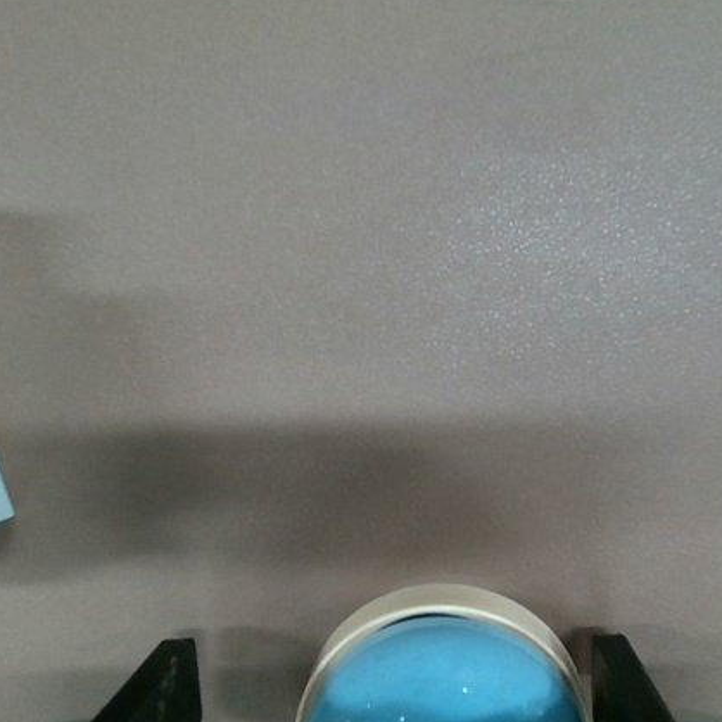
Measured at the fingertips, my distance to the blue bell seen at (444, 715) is 4 cm.
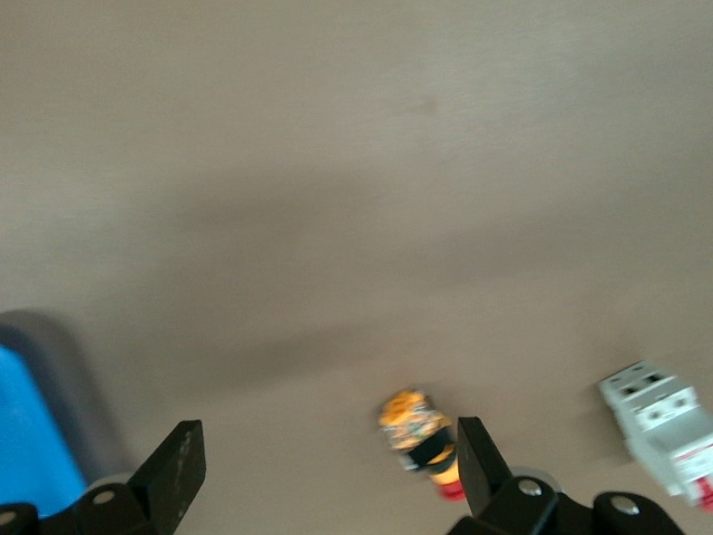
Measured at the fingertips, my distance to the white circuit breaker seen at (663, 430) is 23 cm.
